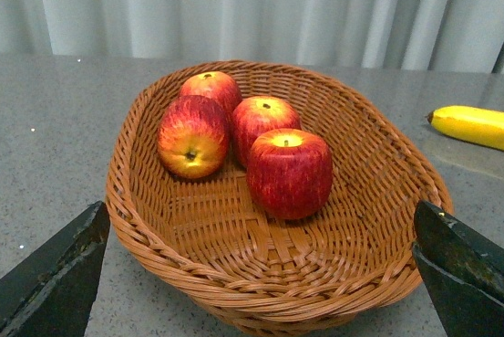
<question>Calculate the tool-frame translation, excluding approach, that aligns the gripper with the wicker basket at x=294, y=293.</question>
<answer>2.5 cm right; 8.3 cm down</answer>
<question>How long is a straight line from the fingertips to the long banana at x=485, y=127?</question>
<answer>43.8 cm</answer>
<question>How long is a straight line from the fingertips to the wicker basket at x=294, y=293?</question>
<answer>9.3 cm</answer>
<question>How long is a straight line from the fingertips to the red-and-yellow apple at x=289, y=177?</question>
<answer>16.3 cm</answer>
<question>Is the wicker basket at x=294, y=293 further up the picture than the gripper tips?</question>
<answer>no</answer>
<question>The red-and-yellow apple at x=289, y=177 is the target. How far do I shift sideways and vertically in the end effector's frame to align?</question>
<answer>3.9 cm right; 9.0 cm down</answer>
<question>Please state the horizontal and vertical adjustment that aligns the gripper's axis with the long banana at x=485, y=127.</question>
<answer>29.8 cm right; 13.8 cm down</answer>
